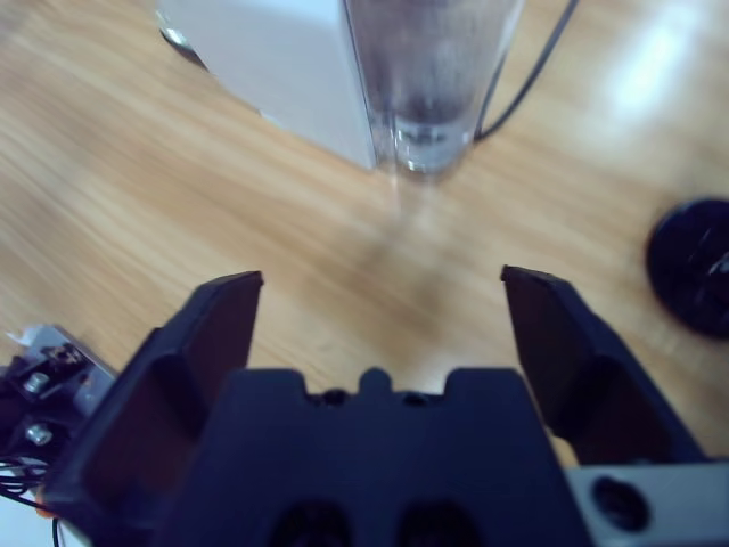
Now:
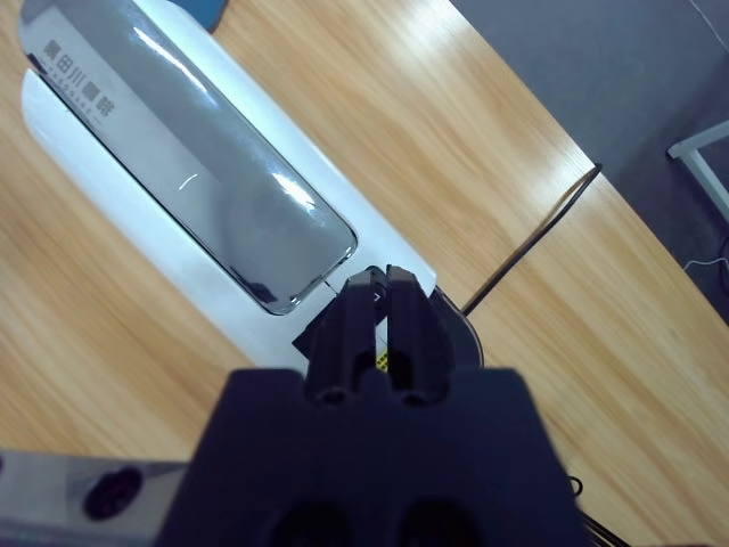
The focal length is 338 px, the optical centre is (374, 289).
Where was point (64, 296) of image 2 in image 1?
[128, 173]
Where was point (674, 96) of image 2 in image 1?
out of view
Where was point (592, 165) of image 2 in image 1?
out of view
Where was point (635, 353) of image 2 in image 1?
out of view
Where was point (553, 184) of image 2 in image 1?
out of view
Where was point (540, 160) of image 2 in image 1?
out of view
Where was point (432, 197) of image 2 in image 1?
out of view
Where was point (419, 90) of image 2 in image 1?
out of view
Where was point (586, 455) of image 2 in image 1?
out of view
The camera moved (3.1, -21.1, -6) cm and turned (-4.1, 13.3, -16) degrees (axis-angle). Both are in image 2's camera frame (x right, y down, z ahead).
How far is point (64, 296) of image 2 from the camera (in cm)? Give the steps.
Same point in image 1: (128, 173)
Lens distortion: small
With the camera's turn undone = (128, 173) rotated by (4.1, -13.3, 16) degrees = (29, 21)
Parallax in y = 21 − 296 = -275 px
Pixels from centre = 21 − 289 = -268 px
Depth = (focal length × move down − pixels from centre × move ahead) / parallax = (338 × (-21.1) − (-268) × (-6)) / (-275) = (-7131.8 − 1608) / (-275) = -8739.8 / (-275) = 31.8 cm
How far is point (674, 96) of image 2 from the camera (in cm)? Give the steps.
Same point in image 1: out of view, so can't triangulate
Depth ≈ 136.4 cm
